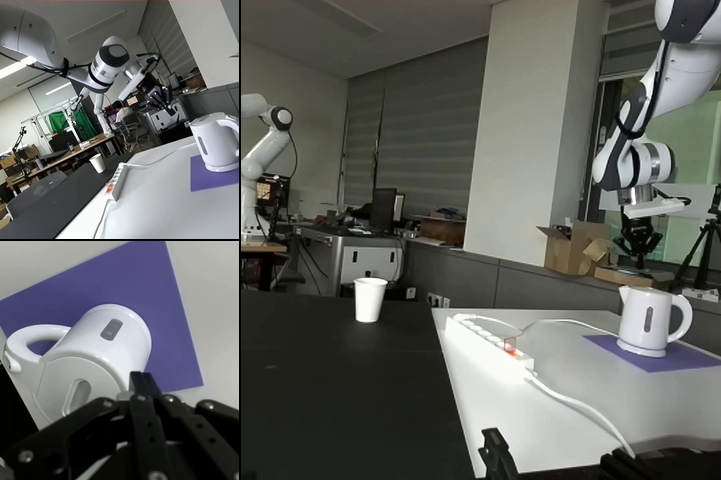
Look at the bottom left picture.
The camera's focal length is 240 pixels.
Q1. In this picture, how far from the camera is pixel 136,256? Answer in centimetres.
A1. 36.6 centimetres.

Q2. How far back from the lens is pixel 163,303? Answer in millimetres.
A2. 389 millimetres.

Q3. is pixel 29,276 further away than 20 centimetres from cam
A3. Yep.

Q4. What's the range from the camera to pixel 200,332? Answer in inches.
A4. 15.7 inches.

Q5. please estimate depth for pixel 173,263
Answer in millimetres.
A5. 362 millimetres.

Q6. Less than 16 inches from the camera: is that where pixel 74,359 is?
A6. Yep.

